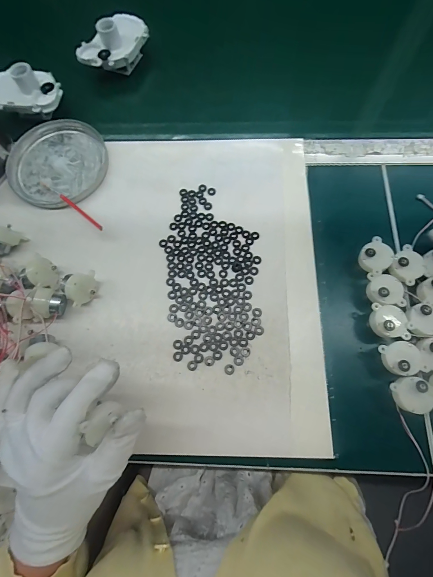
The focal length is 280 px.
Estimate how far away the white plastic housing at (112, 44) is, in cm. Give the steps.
Edge pixels: (80, 43), (136, 65)
Physical size ≈ 8.8 cm
Apparent size = √((136 - 80)² + (65 - 43)²) = 60 px
Distance from the camera = focal length × physical size / apparent size = 280 × 8.8 / 60 = 41.1 cm
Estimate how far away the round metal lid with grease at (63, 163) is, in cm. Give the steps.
Edge pixels: (5, 163), (108, 163)
Physical size ≈ 14.1 cm
Apparent size = 108 - 5 = 103 px
Distance from the camera = focal length × physical size / apparent size = 280 × 14.1 / 103 = 38.3 cm
